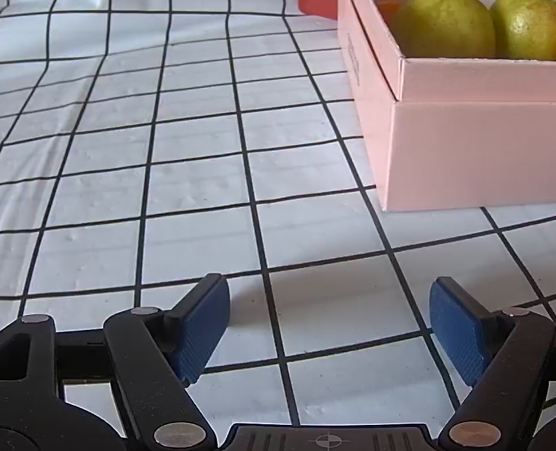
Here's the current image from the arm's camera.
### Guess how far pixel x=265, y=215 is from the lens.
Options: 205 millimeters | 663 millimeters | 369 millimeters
205 millimeters

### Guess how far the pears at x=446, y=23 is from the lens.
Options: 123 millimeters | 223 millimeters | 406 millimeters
223 millimeters

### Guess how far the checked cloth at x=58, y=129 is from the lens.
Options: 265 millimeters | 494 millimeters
265 millimeters

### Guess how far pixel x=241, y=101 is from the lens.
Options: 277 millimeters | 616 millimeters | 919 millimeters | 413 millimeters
277 millimeters

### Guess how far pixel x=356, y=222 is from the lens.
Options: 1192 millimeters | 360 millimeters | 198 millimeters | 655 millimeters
198 millimeters

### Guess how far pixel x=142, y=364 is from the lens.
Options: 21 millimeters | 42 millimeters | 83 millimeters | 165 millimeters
83 millimeters

